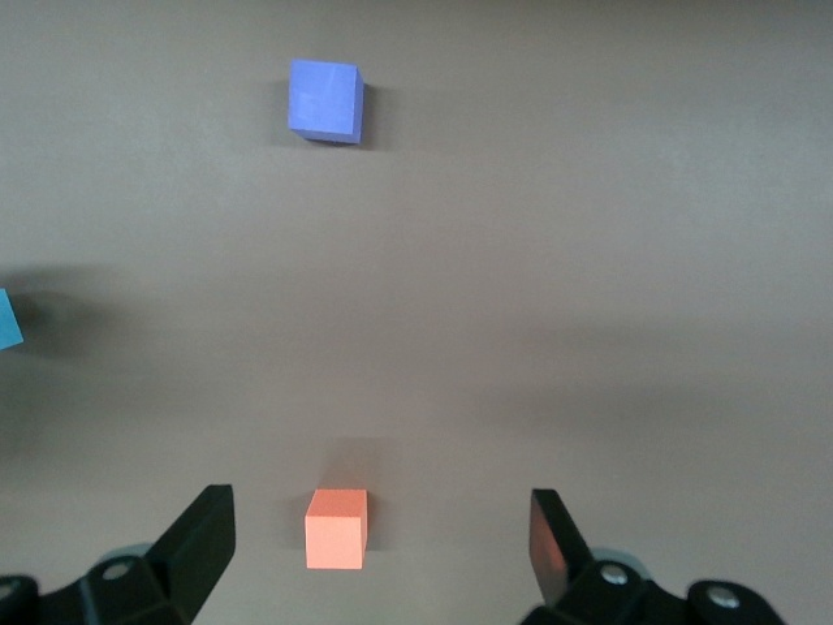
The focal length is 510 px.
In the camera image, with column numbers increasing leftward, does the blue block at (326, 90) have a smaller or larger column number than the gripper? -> larger
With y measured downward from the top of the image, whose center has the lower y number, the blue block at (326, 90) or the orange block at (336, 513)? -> the blue block
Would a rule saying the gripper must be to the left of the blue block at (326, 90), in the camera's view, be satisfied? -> no
